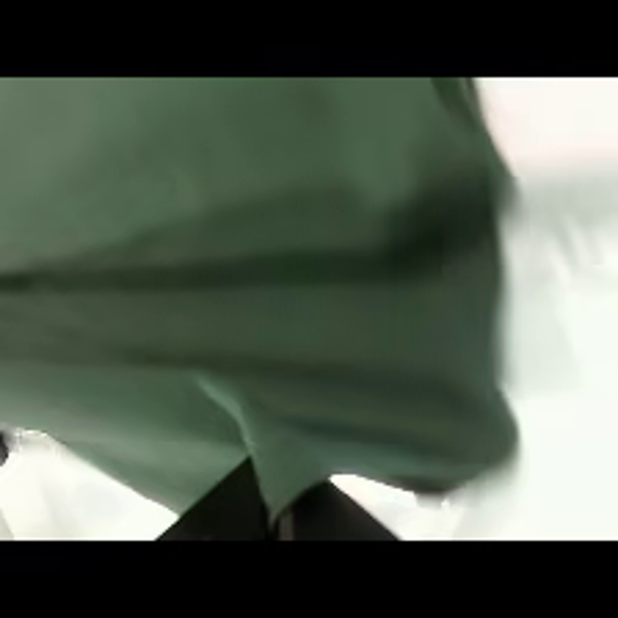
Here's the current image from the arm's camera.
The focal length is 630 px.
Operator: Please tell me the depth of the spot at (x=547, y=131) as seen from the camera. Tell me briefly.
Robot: Somewhere near 0.161 m.
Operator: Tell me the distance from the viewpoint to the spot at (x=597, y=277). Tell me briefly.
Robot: Depth: 0.169 m.
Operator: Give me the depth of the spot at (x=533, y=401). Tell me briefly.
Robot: 0.196 m.
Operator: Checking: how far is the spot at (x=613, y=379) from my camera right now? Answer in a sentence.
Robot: That's 0.177 m.
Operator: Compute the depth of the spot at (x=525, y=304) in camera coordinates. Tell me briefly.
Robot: Depth: 0.185 m.
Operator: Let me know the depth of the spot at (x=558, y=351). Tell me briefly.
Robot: Estimated at 0.184 m.
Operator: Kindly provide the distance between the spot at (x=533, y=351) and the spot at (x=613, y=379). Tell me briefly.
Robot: ~0.022 m
